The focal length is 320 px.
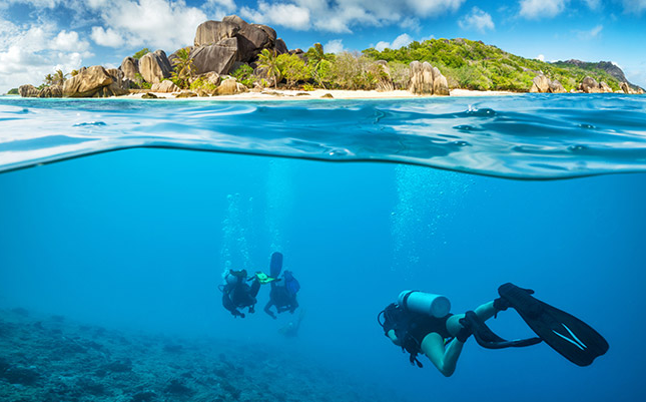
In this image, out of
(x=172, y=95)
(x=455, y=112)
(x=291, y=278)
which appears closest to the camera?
(x=455, y=112)

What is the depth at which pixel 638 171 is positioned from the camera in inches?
297

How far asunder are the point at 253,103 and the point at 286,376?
1022 centimetres

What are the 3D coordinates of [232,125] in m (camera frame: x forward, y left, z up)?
(8.59, 2.40, 2.03)

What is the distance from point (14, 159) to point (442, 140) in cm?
940

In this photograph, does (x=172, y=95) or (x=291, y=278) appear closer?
(x=291, y=278)

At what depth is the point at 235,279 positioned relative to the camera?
10180mm

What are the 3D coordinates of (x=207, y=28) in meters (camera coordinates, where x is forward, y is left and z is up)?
(56.29, 20.17, 30.44)

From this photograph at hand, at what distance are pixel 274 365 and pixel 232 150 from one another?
385 inches

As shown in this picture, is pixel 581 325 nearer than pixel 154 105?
Yes

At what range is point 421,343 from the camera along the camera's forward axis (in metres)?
5.51

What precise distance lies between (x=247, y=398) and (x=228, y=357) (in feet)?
17.2

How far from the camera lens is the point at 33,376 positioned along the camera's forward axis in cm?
738

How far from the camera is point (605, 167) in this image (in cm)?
710

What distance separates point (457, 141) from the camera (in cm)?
731

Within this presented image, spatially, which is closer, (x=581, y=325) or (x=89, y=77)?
(x=581, y=325)

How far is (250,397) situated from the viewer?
9107 mm

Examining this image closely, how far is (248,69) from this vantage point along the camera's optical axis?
47.1 m

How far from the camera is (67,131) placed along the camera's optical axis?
743cm

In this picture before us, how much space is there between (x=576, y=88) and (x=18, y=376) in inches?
3377

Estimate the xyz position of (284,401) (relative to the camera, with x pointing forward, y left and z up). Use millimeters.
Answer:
(9641, 1107, -5913)

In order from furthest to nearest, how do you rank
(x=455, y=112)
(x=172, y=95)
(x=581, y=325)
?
1. (x=172, y=95)
2. (x=455, y=112)
3. (x=581, y=325)

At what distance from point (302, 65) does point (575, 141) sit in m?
39.3
